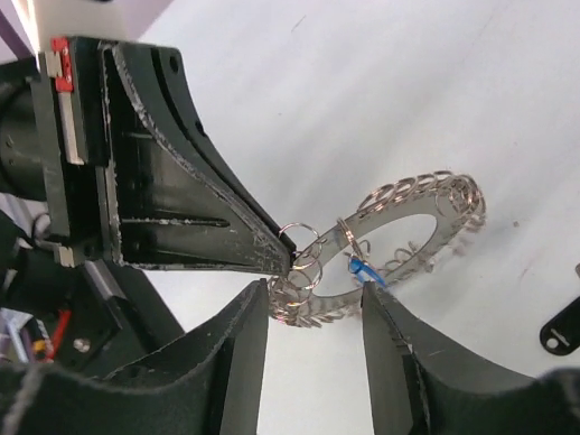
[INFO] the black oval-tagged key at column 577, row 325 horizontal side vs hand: right
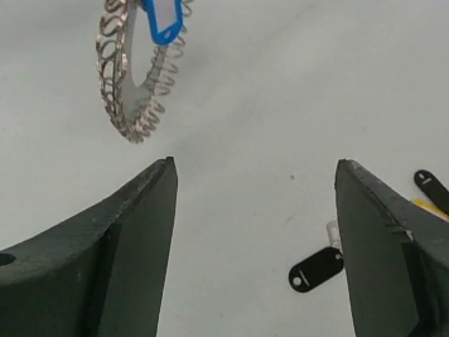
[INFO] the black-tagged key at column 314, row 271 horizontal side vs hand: right
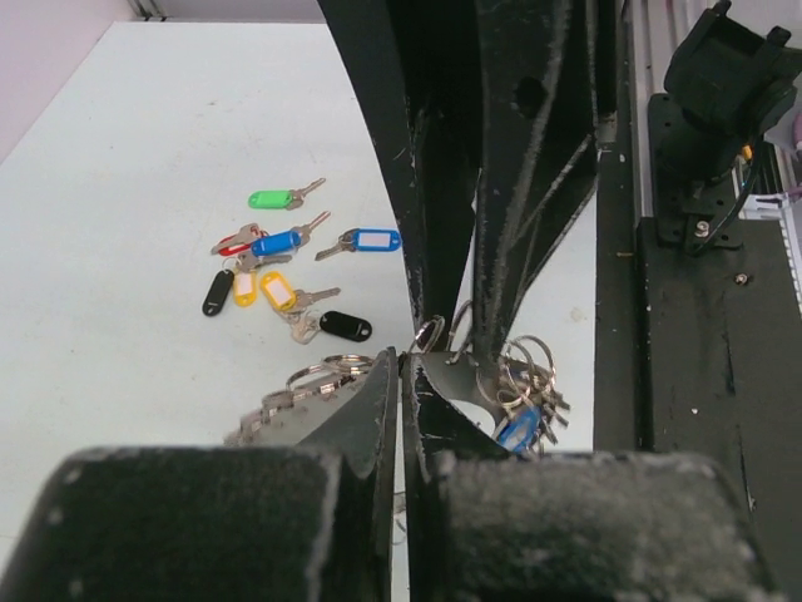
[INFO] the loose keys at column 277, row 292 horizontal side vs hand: left
